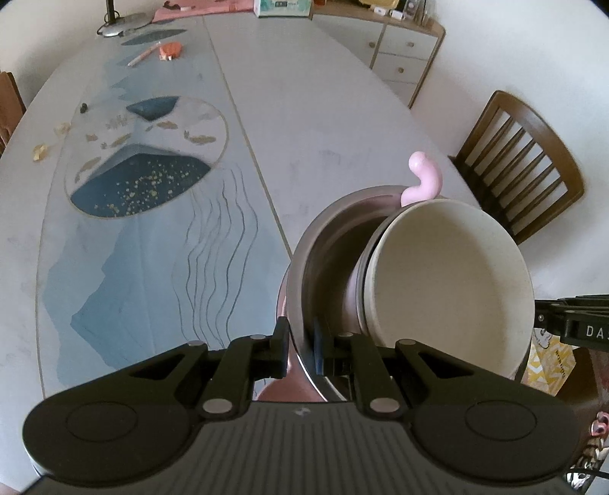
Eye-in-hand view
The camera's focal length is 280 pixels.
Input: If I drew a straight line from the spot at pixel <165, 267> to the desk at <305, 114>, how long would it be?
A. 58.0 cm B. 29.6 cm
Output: B
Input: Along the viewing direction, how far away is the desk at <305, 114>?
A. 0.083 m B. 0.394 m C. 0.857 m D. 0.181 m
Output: B
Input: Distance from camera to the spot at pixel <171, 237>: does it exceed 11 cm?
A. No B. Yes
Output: B
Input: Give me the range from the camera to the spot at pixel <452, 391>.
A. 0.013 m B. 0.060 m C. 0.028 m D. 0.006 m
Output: B
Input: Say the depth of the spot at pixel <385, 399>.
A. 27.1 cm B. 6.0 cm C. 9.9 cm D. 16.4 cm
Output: B
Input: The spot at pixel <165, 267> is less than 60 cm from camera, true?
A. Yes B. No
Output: A
